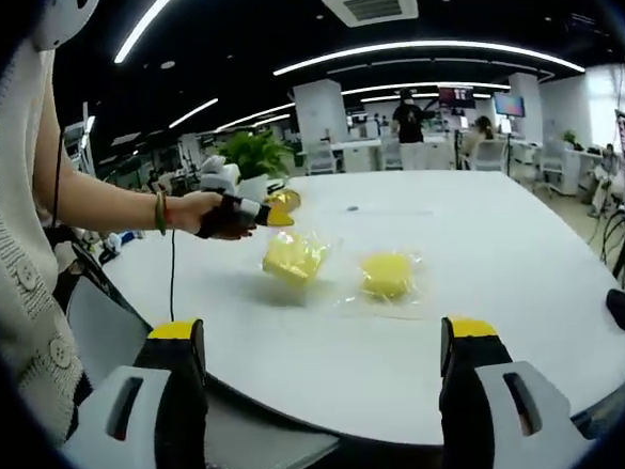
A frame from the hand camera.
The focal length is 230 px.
The distance from the camera to point (x=229, y=370) comes out to two hundred fifty millimetres.
Point (x=213, y=341) is at a depth of three hundred two millimetres.
Measured from the camera, point (x=295, y=102) is four thousand eight hundred thirty-seven millimetres away.
